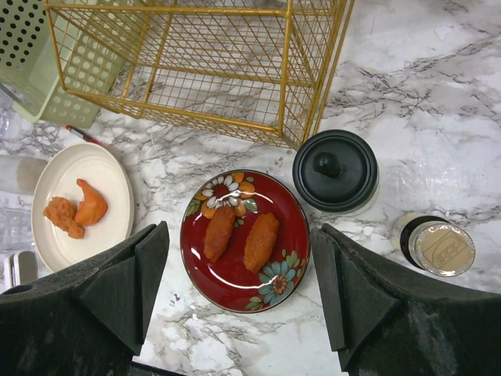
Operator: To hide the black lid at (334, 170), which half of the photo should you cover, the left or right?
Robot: Right.
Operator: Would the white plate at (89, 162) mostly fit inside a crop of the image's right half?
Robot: No.
